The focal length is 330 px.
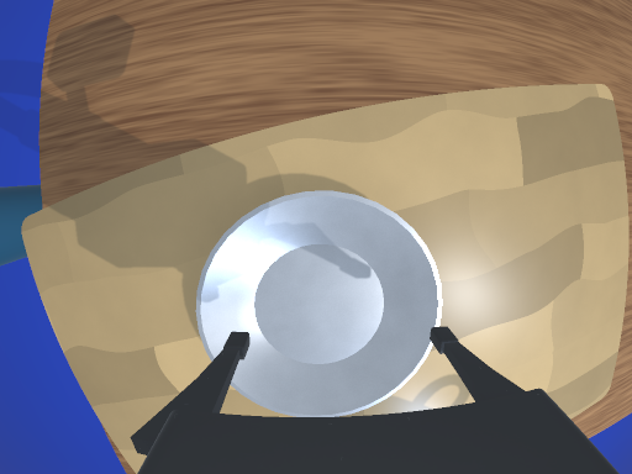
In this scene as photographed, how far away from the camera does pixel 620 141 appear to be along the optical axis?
20.4 cm

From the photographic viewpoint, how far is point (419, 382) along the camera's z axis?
0.228m

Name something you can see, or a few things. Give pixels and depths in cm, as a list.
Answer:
- plate (321, 303): 20.9 cm

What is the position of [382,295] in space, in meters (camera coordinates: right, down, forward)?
(0.043, 0.038, 0.210)

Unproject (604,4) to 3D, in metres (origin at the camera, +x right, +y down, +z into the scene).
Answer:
(0.296, -0.239, 0.180)

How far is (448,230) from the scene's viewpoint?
209mm

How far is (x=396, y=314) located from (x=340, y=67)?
16.4 centimetres

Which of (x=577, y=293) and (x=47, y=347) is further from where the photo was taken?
(x=47, y=347)

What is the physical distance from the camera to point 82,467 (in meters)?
1.016

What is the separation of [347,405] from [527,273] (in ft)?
0.552

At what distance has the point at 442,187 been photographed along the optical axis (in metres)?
0.204

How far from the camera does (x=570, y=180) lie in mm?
208

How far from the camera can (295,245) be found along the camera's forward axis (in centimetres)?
20.1

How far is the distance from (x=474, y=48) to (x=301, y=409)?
281 millimetres

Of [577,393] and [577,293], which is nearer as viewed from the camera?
[577,293]

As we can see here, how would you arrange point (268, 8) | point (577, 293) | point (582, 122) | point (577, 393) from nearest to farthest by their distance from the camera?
point (268, 8)
point (582, 122)
point (577, 293)
point (577, 393)

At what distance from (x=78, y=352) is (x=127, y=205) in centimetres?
13.9

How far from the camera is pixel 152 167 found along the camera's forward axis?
0.194 m
